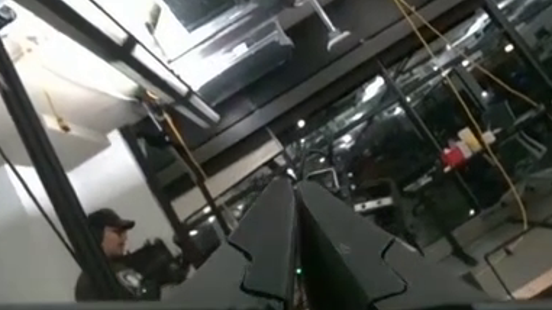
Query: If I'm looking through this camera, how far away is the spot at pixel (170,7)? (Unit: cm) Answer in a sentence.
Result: The spot at pixel (170,7) appears at a camera distance of 300.2 cm.
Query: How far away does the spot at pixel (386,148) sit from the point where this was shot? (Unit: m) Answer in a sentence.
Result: In this image, the depth of the spot at pixel (386,148) is roughly 4.784 m.
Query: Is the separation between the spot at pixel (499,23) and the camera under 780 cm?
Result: Yes
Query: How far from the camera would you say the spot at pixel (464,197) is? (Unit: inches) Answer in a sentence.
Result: From the viewpoint of this photo, the spot at pixel (464,197) is 178.3 in away.
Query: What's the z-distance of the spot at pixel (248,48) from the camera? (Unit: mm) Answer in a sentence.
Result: Measured from the camera, the spot at pixel (248,48) is 4433 mm away.
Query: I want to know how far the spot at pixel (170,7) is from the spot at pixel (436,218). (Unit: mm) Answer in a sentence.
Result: From the spot at pixel (170,7) to the spot at pixel (436,218) it is 3130 mm.
